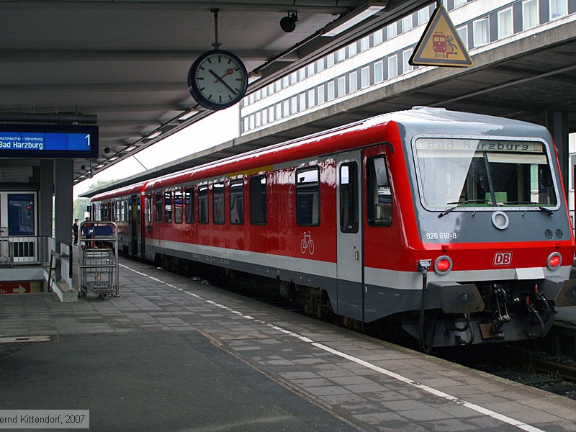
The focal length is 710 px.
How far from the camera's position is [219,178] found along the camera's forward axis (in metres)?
16.4

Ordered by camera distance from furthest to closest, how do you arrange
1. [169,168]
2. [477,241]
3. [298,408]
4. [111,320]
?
[169,168] → [111,320] → [477,241] → [298,408]

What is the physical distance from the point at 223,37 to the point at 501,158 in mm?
4823

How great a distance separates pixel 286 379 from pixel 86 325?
15.0 feet

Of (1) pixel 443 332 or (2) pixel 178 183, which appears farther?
(2) pixel 178 183

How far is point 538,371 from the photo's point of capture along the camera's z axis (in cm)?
922

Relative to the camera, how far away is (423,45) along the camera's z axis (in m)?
8.86

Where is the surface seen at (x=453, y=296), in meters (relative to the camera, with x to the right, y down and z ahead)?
(1.91, 0.93, 8.26)

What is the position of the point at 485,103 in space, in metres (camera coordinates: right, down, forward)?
(5.48, -3.12, 19.75)

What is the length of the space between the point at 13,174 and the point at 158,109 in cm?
2411

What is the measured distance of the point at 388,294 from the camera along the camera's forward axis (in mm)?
9018

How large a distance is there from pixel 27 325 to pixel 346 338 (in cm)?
467

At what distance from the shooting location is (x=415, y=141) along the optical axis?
8944 mm

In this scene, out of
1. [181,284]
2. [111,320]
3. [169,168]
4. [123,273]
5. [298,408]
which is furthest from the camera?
[169,168]

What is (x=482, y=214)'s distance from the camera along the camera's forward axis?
29.2 ft

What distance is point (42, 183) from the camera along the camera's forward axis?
19.7 metres

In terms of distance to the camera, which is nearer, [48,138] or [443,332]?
[443,332]

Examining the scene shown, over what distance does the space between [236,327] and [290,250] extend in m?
2.22

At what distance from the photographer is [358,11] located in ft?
31.7

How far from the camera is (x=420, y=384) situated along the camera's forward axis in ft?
22.8

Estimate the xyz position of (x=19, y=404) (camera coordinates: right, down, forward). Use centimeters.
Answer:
(-226, 158, 603)

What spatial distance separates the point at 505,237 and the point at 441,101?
10.6m

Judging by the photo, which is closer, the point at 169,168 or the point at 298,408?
the point at 298,408
